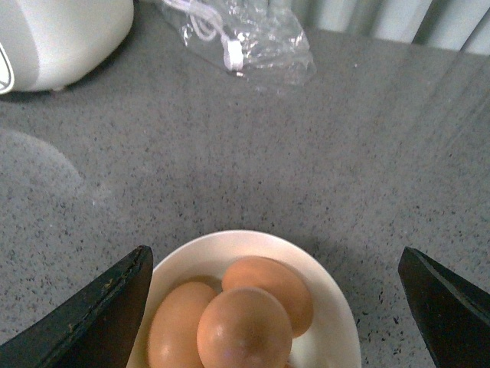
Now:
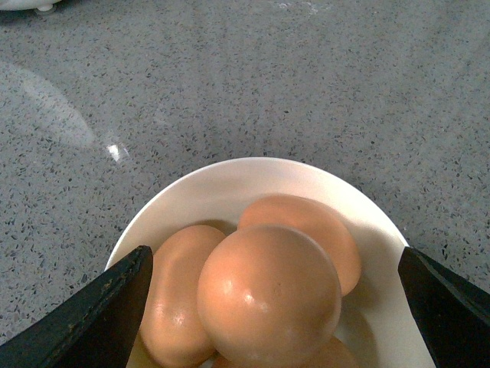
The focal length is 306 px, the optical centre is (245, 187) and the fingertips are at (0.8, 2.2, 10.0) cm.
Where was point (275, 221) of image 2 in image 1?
[251, 279]
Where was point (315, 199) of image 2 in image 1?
[281, 260]
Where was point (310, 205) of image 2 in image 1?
[277, 266]
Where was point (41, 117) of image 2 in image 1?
[55, 186]
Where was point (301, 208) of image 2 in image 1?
[269, 269]
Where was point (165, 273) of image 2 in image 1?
[170, 322]
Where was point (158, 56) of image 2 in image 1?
[155, 132]
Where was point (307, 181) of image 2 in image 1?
[276, 248]
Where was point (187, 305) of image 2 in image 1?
[189, 346]
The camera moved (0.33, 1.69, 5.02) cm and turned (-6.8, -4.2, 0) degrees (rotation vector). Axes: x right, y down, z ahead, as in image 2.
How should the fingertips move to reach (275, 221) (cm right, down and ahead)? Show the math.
Same point in image 1: (251, 279)
Lens distortion: small
Without the rotation = (251, 279) rotated by (6.8, 4.2, 0) degrees = (273, 241)
Parallax in y = 241 − 221 = 20 px
Pixels from centre = 241 − 187 = 54 px
Depth = (focal length × move down − pixels from centre × move ahead) / parallax = (306 × 1.69 − 54 × 5.02) / 20 = (517.14 − 271.08) / 20 = 246.06 / 20 = 12.3 cm
Right of the camera = (x − centre x) × depth / focal length = (275 − 245) × 12.3 / 306 = 1.2 cm
Down from the camera = (y − centre y) × depth / focal length = (221 − 187) × 12.3 / 306 = 1.4 cm
From the fingertips = (right, down, depth) − fingertips = (1.2, 1.4, 12.3) − (0.8, 2.2, 10.0) = (0.4, -0.8, 2.3) cm
Between the fingers? no
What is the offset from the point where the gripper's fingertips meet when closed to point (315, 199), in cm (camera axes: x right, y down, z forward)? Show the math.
Same point in image 1: (281, 260)
Lens distortion: small
Without the rotation = (281, 260) rotated by (6.8, 4.2, 0) degrees = (303, 223)
Parallax in y = 223 − 199 = 24 px
Pixels from centre = 223 − 187 = 36 px
Depth = (focal length × move down − pixels from centre × move ahead) / parallax = (306 × 1.69 − 36 × 5.02) / 24 = (517.14 − 180.72) / 24 = 336.42 / 24 = 14.0 cm
Right of the camera = (x − centre x) × depth / focal length = (315 − 245) × 14.0 / 306 = 3.2 cm
Down from the camera = (y − centre y) × depth / focal length = (199 − 187) × 14.0 / 306 = 0.5 cm
From the fingertips = (right, down, depth) − fingertips = (3.2, 0.5, 14.0) − (0.8, 2.2, 10.0) = (2.4, -1.7, 4.0) cm
Between the fingers? no
